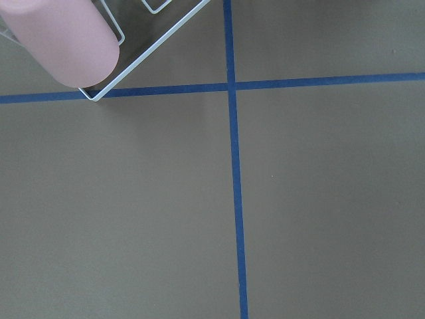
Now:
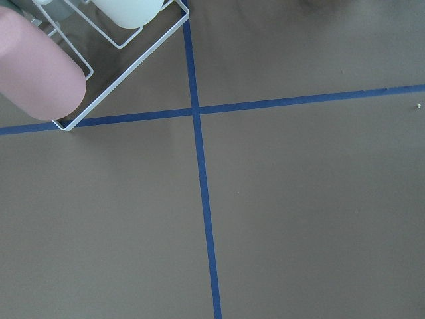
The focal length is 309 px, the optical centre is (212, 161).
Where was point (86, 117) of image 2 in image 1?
[115, 87]
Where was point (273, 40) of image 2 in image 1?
[321, 12]
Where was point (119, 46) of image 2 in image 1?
[153, 10]
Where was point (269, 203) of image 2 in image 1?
[304, 189]
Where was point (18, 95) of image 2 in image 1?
[49, 57]
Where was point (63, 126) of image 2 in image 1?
[90, 96]
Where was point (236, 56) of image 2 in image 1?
[278, 28]
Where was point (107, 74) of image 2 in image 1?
[139, 41]
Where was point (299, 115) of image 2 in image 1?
[343, 96]
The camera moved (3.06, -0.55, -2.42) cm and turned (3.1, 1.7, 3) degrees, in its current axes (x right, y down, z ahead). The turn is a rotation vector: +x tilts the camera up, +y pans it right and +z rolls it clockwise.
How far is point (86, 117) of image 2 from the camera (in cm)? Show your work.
Same point in image 1: (115, 87)
Lens distortion: small
Without the rotation = (115, 87) rotated by (-3.1, -1.7, -3) degrees = (103, 109)
Disparity in x = 103 - 86 = 17 px
Pixels from centre = 103 - 212 = -109 px
Depth = (focal length * move right - pixels from centre * move ahead) / disparity = (309 * 3.06 - (-109) * (-2.42)) / 17 = (945.54 - 263.78) / 17 = 681.76 / 17 = 40.1 cm
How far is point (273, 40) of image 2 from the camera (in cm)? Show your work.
Same point in image 1: (321, 12)
Lens distortion: small
Without the rotation = (321, 12) rotated by (-3.1, -1.7, -3) degrees = (301, 28)
Disparity in x = 301 - 273 = 28 px
Pixels from centre = 301 - 212 = 89 px
Depth = (focal length * move right - pixels from centre * move ahead) / disparity = (309 * 3.06 - 89 * (-2.42)) / 28 = (945.54 - (-215.38)) / 28 = 1160.92 / 28 = 41.5 cm
